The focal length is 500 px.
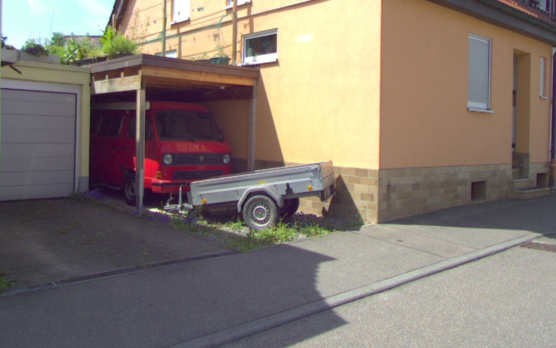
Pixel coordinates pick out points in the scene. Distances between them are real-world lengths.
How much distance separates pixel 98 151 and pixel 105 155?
36 cm

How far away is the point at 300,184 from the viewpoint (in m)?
7.47

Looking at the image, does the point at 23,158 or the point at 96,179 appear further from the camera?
the point at 96,179

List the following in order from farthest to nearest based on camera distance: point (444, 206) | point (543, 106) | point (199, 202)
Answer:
point (543, 106), point (444, 206), point (199, 202)

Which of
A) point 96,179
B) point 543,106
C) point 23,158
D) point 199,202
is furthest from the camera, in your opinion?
point 543,106

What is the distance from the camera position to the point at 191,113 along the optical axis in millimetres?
9644

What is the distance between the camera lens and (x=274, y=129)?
9.58 meters

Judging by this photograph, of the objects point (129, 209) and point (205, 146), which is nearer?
point (129, 209)

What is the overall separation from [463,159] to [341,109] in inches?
116

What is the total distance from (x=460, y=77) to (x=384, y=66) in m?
2.54

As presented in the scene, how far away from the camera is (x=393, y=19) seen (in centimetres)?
808

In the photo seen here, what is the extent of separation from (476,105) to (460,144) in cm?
106

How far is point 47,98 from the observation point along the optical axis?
8722 millimetres

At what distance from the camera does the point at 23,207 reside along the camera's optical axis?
8055 millimetres

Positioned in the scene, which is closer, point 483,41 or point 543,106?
point 483,41

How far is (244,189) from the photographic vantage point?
7.69 meters

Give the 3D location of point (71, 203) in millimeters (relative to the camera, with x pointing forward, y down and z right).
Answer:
(8688, 531, -3711)

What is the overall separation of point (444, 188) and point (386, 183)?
1.83 meters

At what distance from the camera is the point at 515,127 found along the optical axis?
1270 centimetres

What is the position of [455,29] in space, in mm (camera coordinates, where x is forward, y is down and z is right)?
(9506, -2563, 3212)

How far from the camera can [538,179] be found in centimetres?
1249

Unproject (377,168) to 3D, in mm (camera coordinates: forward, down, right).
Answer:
(8051, -87, 1508)

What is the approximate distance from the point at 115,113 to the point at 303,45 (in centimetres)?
411
